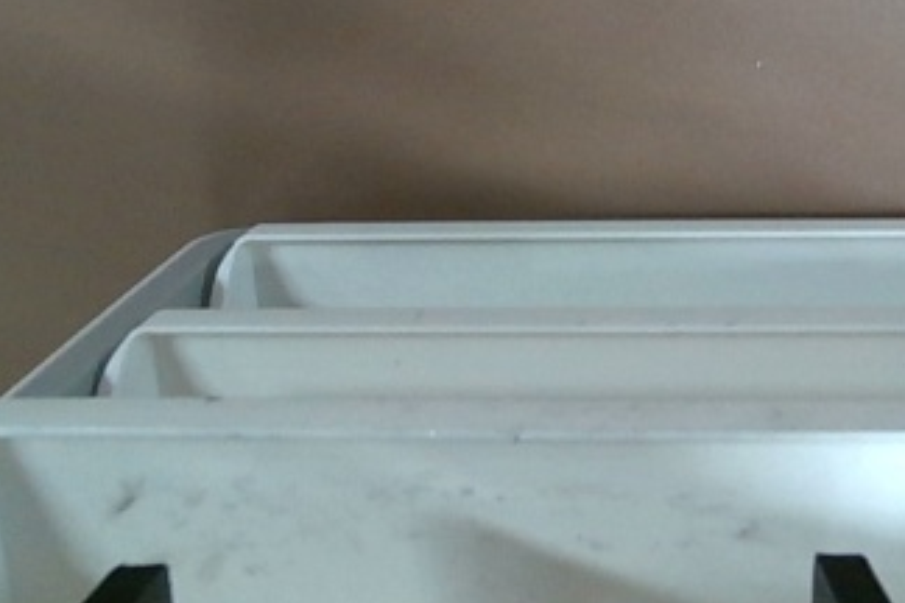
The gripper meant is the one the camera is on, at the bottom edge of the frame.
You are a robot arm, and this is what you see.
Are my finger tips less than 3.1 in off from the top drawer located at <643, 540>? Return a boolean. true
